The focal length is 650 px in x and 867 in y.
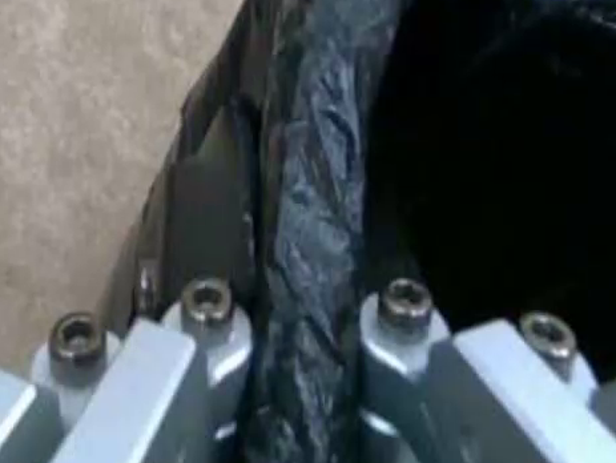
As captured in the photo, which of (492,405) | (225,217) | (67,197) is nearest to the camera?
(492,405)

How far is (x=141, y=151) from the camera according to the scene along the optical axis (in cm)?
46.9

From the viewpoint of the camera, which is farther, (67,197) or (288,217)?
(67,197)

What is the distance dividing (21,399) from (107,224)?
371 mm

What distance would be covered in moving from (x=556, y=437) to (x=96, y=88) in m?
0.444

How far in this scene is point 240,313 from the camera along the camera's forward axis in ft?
0.314

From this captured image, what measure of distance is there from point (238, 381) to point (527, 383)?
0.036m

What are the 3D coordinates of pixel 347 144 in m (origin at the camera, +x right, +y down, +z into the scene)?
(0.006, -0.010, 0.101)

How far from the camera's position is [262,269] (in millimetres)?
96

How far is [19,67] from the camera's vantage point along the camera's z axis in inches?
17.22

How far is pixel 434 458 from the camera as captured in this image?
90 millimetres

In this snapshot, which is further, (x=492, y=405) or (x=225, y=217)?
(x=225, y=217)

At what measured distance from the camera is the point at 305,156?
0.099 metres

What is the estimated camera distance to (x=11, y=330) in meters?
0.374

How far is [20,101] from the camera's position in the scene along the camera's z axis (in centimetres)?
42.9

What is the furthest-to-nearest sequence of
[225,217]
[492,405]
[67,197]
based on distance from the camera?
[67,197] → [225,217] → [492,405]

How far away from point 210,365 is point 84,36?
0.437 meters

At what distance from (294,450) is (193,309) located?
1.9 cm

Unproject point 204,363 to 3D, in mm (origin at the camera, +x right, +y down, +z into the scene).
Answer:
(-14, 13, 86)

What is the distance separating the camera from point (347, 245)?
9.6cm

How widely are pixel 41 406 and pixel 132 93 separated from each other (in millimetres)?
425

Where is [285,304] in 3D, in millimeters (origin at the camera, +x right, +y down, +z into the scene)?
(-3, 7, 93)
